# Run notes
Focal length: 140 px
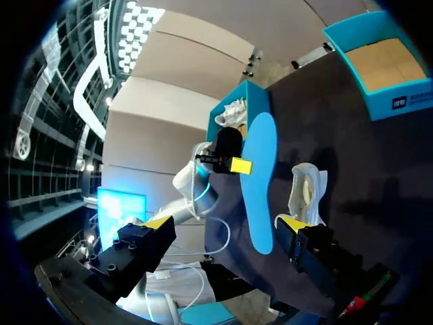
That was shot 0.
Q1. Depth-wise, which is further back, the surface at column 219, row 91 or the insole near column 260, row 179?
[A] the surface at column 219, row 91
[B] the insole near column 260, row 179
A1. A

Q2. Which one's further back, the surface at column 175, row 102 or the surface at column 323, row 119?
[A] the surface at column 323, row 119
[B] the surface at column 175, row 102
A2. B

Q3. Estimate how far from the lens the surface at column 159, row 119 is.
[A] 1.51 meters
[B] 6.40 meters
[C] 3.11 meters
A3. A

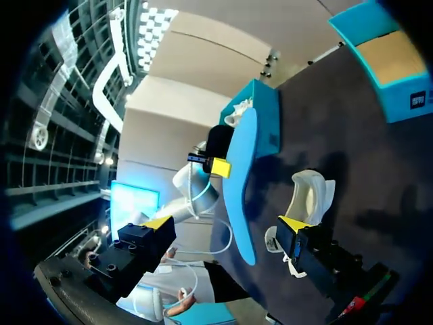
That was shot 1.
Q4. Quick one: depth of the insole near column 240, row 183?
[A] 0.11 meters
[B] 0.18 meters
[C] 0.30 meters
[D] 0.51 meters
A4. B

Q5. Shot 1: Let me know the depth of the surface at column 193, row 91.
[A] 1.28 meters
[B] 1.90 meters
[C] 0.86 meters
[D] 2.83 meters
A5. B

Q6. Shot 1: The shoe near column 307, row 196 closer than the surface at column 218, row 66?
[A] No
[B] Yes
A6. B

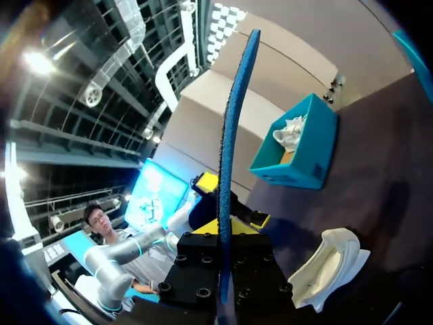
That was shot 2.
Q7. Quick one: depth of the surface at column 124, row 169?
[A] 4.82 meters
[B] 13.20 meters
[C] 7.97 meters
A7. A

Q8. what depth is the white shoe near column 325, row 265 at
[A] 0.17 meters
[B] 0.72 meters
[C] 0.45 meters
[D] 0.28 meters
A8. A

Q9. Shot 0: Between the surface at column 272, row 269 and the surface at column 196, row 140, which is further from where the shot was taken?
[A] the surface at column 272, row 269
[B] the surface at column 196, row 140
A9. B

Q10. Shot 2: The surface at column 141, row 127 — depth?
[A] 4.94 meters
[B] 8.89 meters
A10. A

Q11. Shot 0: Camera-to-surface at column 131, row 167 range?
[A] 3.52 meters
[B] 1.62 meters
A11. B

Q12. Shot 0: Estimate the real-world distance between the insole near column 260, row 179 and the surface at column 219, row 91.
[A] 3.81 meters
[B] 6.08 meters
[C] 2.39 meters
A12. C

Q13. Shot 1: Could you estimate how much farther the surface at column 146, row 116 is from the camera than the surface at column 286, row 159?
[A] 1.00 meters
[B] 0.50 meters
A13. A

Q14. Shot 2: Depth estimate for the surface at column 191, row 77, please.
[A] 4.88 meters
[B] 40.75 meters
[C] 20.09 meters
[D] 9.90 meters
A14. A

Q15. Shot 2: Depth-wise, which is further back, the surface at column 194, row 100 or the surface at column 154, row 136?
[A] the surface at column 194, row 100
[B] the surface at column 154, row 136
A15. B

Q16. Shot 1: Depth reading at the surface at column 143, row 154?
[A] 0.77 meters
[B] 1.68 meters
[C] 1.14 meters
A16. B

